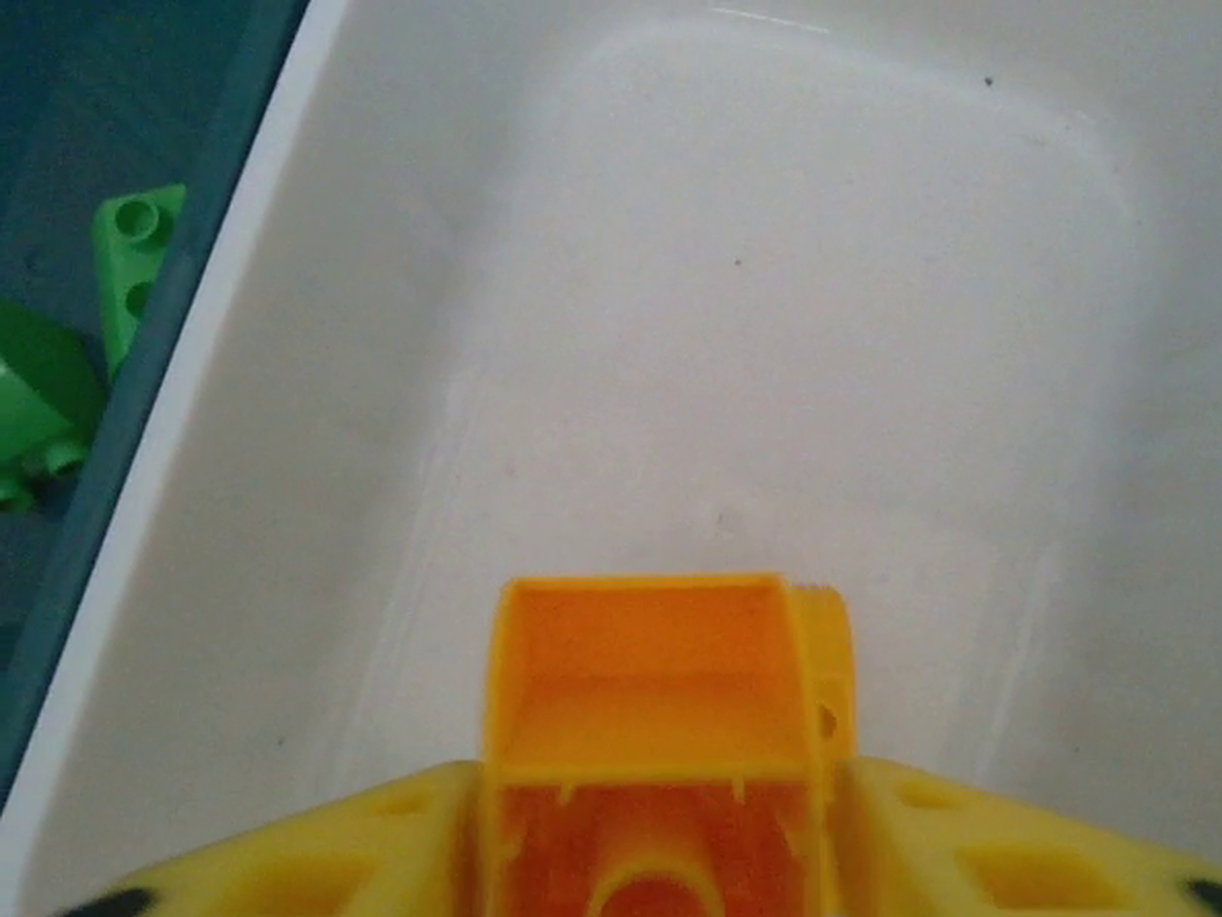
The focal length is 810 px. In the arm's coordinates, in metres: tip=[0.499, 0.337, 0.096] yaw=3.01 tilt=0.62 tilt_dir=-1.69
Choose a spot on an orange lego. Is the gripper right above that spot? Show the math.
Orange lego: at (658, 784)
Where the gripper would land: (662, 802)
Offset right in the picture: about 0.000 m
Offset up in the picture: about 0.005 m
Picture right, in the arm's axes = (cos(yaw), sin(yaw)) = (cos(3.01), sin(3.01)) = (-0.991, 0.131)
Picture up, in the arm's axes = (-sin(yaw), cos(yaw)) = (-0.131, -0.991)
Move = offset right * picture right + offset up * picture up = 0.000 * (-0.991, 0.131) + 0.005 * (-0.131, -0.991) = (-0.001, -0.005) m
New position = tip + move = (0.499, 0.337) + (-0.001, -0.005) = (0.498, 0.332) m
Distance to move = sqrt((-0.001)^2 + (-0.005)^2) = 0.005 m
Lined up (within 0.02 m)? 0.005 < 0.02, so yes
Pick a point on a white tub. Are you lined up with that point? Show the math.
White tub: at (825, 310)
Where the gripper would land: (662, 802)
Offset right in the picture: about 0.037 m
Offset up in the picture: about 0.089 m
Picture right, in the arm's axes = (cos(yaw), sin(yaw)) = (cos(3.01), sin(3.01)) = (-0.991, 0.131)
Picture up, in the arm's axes = (-sin(yaw), cos(yaw)) = (-0.131, -0.991)
Move = offset right * picture right + offset up * picture up = 0.037 * (-0.991, 0.131) + 0.089 * (-0.131, -0.991) = (-0.048, -0.083) m
New position = tip + move = (0.499, 0.337) + (-0.048, -0.083) = (0.451, 0.254) m
Distance to move = sqrt((-0.048)^2 + (-0.083)^2) = 0.096 m
Lined up (within 0.02 m)? 0.096 >= 0.02, so no
